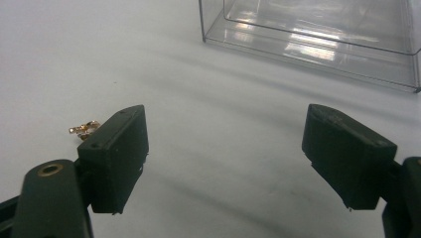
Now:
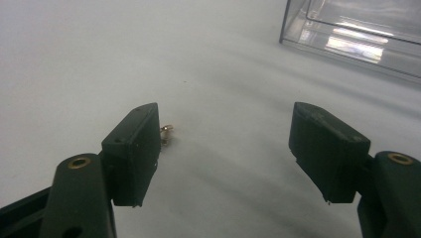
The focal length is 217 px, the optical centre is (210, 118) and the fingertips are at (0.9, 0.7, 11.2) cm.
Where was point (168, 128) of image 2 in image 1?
[93, 123]
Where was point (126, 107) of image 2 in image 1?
[58, 110]
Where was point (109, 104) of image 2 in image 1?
[41, 109]
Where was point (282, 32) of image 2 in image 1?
[203, 31]
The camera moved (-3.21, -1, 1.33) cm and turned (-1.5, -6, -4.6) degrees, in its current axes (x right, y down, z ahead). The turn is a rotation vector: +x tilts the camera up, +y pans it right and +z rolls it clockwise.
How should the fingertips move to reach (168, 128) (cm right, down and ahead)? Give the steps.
In image 1: (93, 123)
Lens distortion: small
Without the rotation = (93, 123) rotated by (1.5, 6, 4.6) degrees = (121, 109)
Shift in x = 121 − 168 = -47 px
Pixels from centre = 121 − 210 = -89 px
Depth = (focal length × move right − pixels from centre × move ahead) ÷ shift = (217 × (-3.21) − (-89) × 1.33) ÷ (-47) = (-696.57 − (-118.37)) ÷ (-47) = -578.2 ÷ (-47) = 12.3 cm
Right of the camera = (x − centre x) × depth ÷ focal length = (168 − 210) × 12.3 ÷ 217 = -2.4 cm
Down from the camera = (y − centre y) × depth ÷ focal length = (128 − 118) × 12.3 ÷ 217 = 0.6 cm
Offset = (right, down, depth) − fingertips = (-2.4, 0.6, 12.3) − (0.9, 0.7, 11.2) = (-3.3, -0.1, 1.1) cm
Would closing now pinch that exact spot? maybe
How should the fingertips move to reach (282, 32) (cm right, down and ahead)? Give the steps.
In image 1: (203, 31)
Lens distortion: small
Without the rotation = (203, 31) rotated by (1.5, 6, 4.6) degrees = (233, 25)
Shift in x = 233 − 282 = -49 px
Pixels from centre = 233 − 210 = 23 px
Depth = (focal length × move right − pixels from centre × move ahead) ÷ shift = (217 × (-3.21) − 23 × 1.33) ÷ (-49) = (-696.57 − 30.59) ÷ (-49) = -727.16 ÷ (-49) = 14.8 cm
Right of the camera = (x − centre x) × depth ÷ focal length = (282 − 210) × 14.8 ÷ 217 = 4.9 cm
Down from the camera = (y − centre y) × depth ÷ focal length = (32 − 118) × 14.8 ÷ 217 = -5.9 cm
Offset = (right, down, depth) − fingertips = (4.9, -5.9, 14.8) − (0.9, 0.7, 11.2) = (4.0, -6.6, 3.6) cm
Would closing now pinch that exact spot? no
